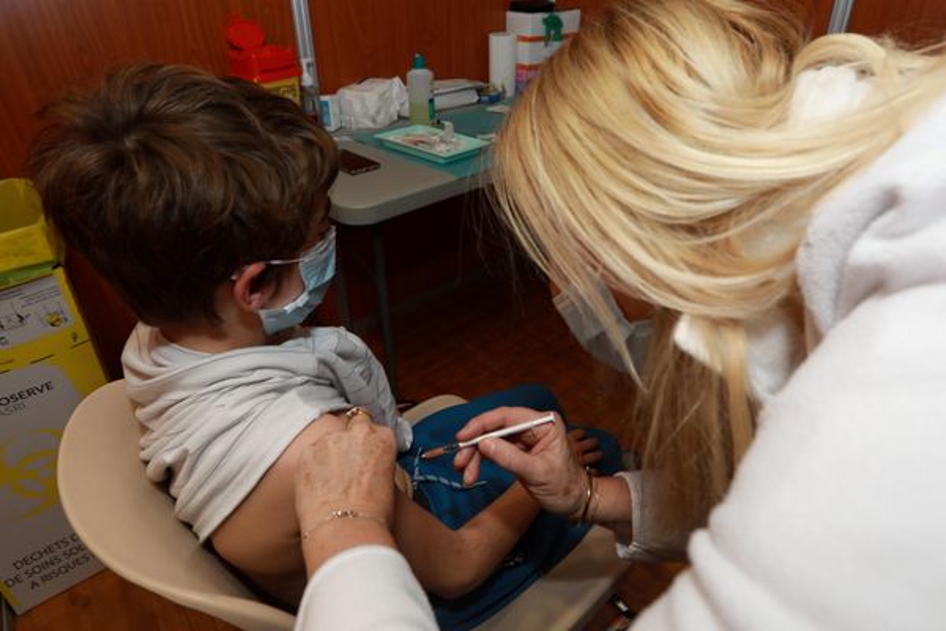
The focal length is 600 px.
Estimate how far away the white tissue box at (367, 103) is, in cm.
185.6
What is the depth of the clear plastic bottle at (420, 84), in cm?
186.4
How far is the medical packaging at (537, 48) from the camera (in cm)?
210.4
